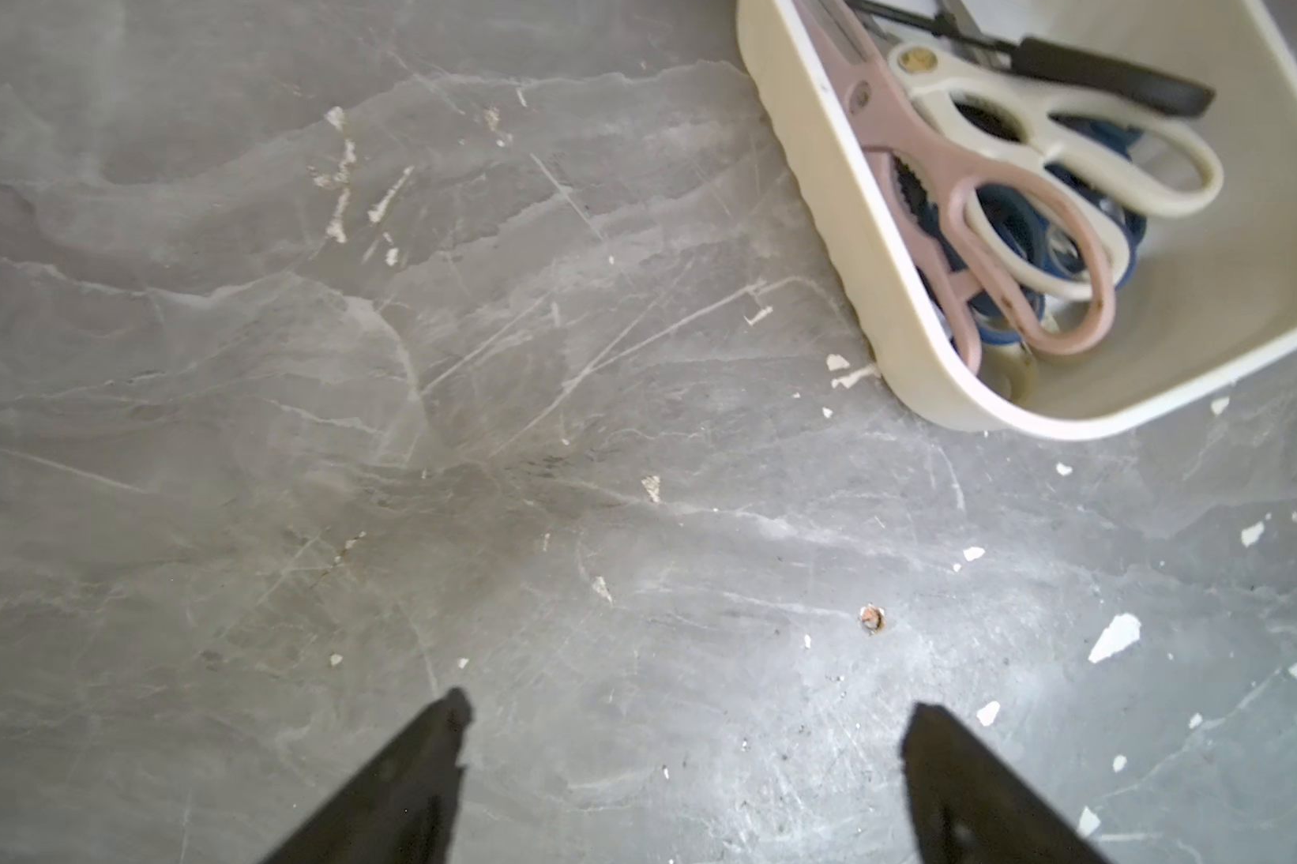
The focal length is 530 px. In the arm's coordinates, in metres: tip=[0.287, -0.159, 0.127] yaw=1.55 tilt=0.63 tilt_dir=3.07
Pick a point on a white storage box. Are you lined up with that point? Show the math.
White storage box: at (1243, 282)
Where the gripper would land if lowered straight down: (664, 620)
Offset right in the image ≈ 0.213 m
Offset up in the image ≈ 0.116 m
Image right, in the arm's axes = (cos(yaw), sin(yaw)) = (cos(1.55), sin(1.55)) = (0.021, 1.000)
Image up, in the arm's axes = (-sin(yaw), cos(yaw)) = (-1.000, 0.021)
Move = offset right × image right + offset up × image up = 0.213 × (0.021, 1.000) + 0.116 × (-1.000, 0.021) = (-0.112, 0.215) m
Goal = tip + move = (0.287, -0.159) + (-0.112, 0.215) = (0.175, 0.056) m
Distance to move = √((-0.112)² + 0.215²) = 0.242 m
Lined up (within 0.02 m)? 0.242 ≥ 0.02, so no
